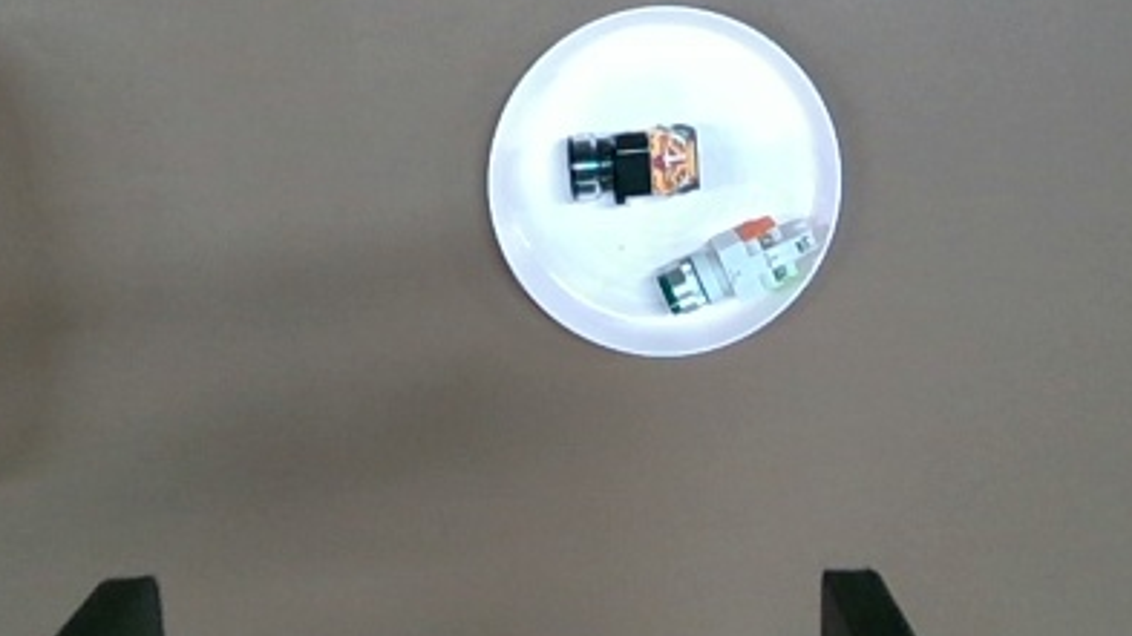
Would the plate at (574,263) go between two walls 0.43 m apart? Return a boolean. true
How far does the camera sit from the plate at (574,263)? 0.608 m
